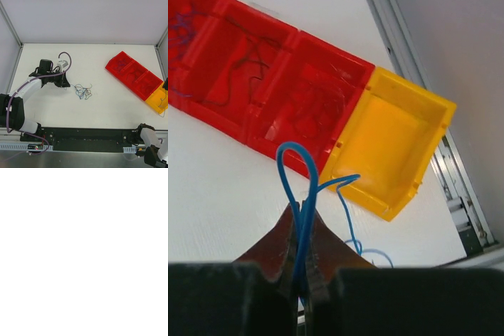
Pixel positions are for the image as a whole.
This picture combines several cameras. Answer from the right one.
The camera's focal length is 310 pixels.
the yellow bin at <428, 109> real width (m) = 0.119
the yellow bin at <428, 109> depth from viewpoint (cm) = 43.8
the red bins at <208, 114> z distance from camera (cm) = 46.6
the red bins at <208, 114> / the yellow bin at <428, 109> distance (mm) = 323
